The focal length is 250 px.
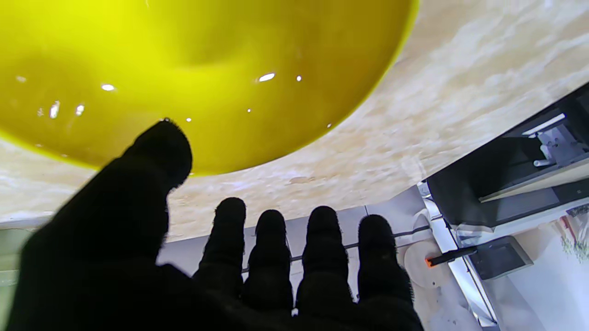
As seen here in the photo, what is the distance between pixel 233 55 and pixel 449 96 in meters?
0.20

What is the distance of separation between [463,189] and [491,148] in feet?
1.30

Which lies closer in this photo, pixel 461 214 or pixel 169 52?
pixel 169 52

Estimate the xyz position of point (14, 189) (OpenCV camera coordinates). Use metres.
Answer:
(-0.221, 0.015, 0.204)

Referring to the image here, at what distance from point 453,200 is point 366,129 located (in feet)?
3.86

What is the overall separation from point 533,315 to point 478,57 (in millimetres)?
1521

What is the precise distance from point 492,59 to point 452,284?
1.964 feet

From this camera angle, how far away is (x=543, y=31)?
0.17 metres

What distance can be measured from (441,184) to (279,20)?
1.30m

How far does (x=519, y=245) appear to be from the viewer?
1.17 m

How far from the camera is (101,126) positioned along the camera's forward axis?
0.396ft

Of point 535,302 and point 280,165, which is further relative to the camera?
point 535,302

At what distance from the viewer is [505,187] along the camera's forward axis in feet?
3.95

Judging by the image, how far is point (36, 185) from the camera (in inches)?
8.12

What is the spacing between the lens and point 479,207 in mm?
1191

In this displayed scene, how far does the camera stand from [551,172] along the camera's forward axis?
3.456 ft

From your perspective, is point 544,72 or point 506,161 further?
point 506,161

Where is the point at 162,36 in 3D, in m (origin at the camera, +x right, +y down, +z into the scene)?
(-0.054, -0.062, 0.114)

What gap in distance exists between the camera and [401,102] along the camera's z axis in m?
0.21

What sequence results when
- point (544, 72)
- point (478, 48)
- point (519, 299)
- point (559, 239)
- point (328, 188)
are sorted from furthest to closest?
point (559, 239)
point (519, 299)
point (328, 188)
point (544, 72)
point (478, 48)

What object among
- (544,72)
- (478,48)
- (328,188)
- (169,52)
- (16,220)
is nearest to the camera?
(169,52)

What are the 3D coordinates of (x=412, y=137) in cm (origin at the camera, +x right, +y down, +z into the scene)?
(15.1, -3.9, 28.7)

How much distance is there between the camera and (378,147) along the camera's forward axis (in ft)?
0.96
